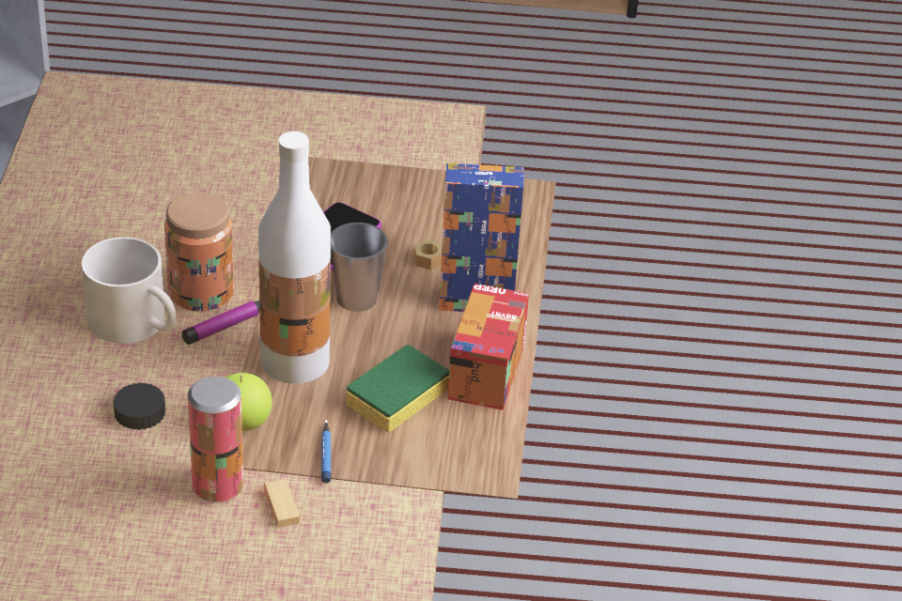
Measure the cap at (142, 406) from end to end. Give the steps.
Physical span ≈ 5.4 cm
Endpoints: (114, 406), (164, 406)
Apparent span = 164 − 114 = 50 px
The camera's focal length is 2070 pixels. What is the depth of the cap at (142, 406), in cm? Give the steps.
Distance from the camera = focal length × physical span ÷ apparent span = 2070 × 5.4 ÷ 50 = 223.6 cm
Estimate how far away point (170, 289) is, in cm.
235.0
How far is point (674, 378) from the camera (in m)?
3.324
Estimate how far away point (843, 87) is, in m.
3.986
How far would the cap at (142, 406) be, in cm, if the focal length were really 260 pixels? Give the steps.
Distance from the camera = focal length × physical span ÷ apparent span = 260 × 5.4 ÷ 50 = 28.1 cm
